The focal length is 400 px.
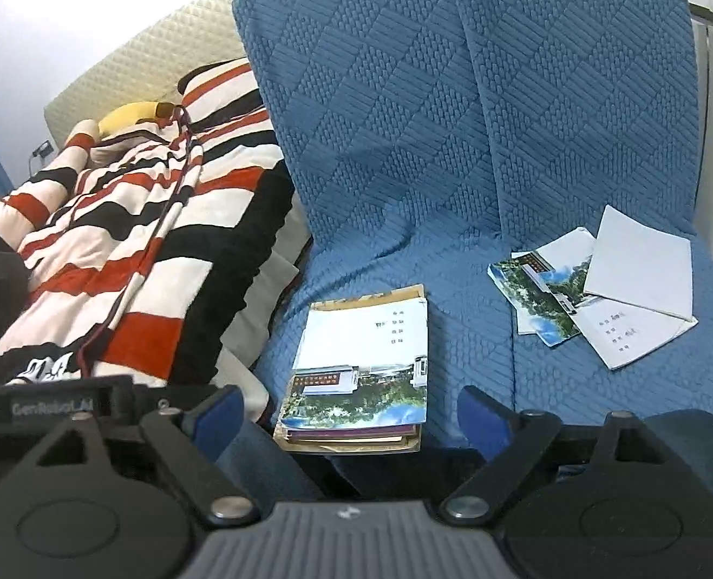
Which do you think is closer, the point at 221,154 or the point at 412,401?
the point at 412,401

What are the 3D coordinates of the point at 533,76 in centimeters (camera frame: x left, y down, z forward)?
(-24.3, -29.2, 45.6)

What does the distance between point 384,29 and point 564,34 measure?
0.845ft

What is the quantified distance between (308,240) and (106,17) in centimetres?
177.4

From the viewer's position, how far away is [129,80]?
1477 millimetres

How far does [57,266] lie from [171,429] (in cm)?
79.4

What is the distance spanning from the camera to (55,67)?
1.51 metres

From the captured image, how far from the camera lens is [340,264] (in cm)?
72.2

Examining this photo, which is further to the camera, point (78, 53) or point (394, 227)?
point (78, 53)

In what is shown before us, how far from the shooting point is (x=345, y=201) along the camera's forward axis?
714 millimetres

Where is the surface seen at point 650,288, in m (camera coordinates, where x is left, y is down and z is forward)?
(-0.417, -0.003, 0.459)

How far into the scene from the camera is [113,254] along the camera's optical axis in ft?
2.15

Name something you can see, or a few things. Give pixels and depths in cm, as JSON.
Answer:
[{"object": "yellow toy", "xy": [139, 116], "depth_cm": 142.5}, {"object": "cream padded headboard", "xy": [139, 53], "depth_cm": 140.7}]

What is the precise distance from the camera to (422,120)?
0.58m

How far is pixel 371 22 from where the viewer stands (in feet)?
1.63

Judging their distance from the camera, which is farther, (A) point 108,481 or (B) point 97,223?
(B) point 97,223

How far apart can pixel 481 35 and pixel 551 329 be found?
1.302 feet

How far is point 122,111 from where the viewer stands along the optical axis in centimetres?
145.1
